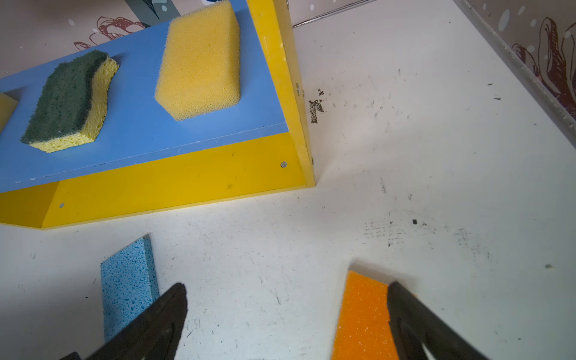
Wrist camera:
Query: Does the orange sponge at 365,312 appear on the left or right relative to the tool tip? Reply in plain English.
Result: To grasp the orange sponge at 365,312, the jaws have to slide right.
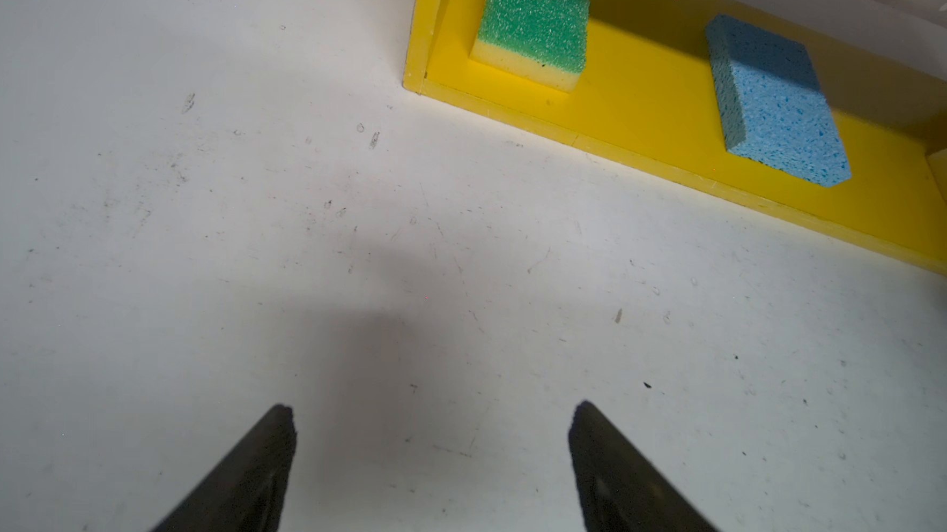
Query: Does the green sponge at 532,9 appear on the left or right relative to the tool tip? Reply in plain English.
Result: To grasp the green sponge at 532,9, the jaws have to slide right.
